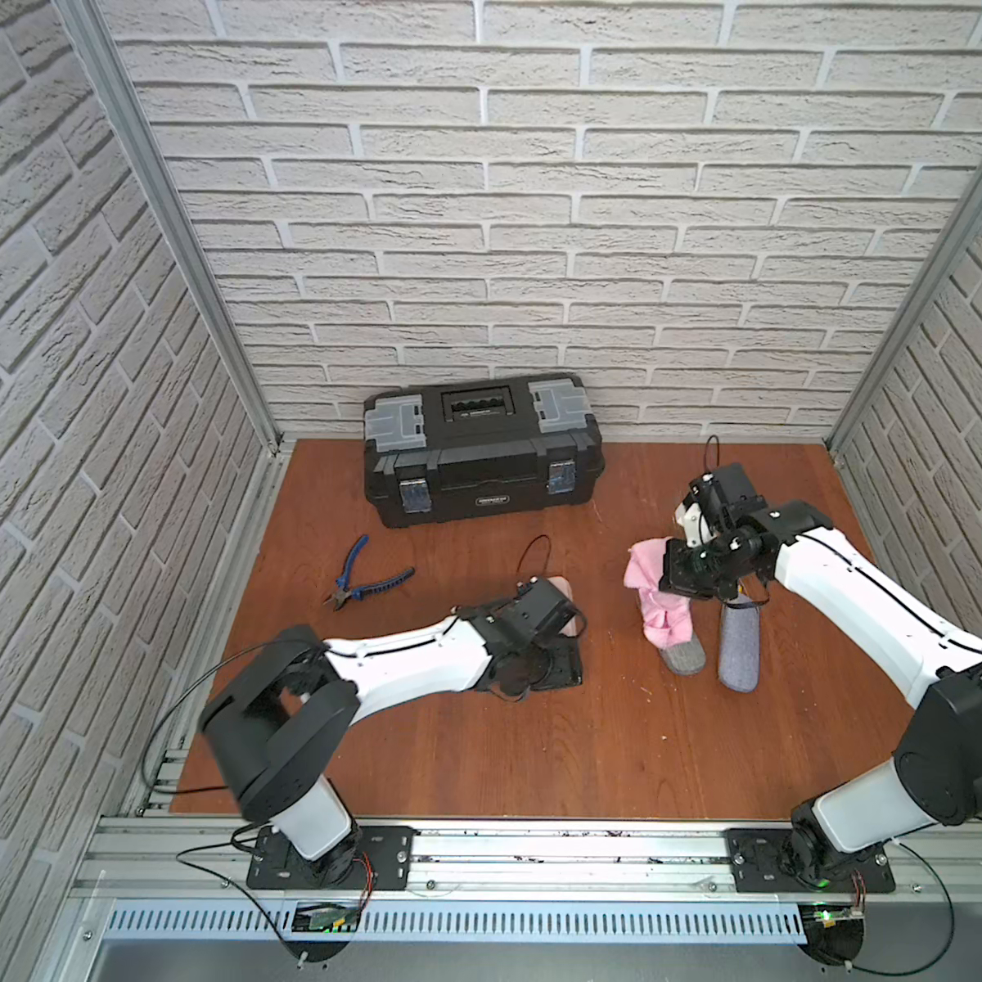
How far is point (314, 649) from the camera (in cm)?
48.1
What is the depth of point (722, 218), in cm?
91.3
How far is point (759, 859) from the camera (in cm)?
75.2
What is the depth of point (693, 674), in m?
0.905
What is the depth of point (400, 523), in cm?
107.7
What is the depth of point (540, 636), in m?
0.705
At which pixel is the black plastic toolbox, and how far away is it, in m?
(477, 448), 0.974 m
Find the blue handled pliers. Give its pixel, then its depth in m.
(342, 593), 0.986 m
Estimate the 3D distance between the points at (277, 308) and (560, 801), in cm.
91.8
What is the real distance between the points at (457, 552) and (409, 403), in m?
0.275
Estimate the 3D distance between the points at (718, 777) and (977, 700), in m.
0.466
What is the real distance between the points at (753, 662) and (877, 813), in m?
0.336
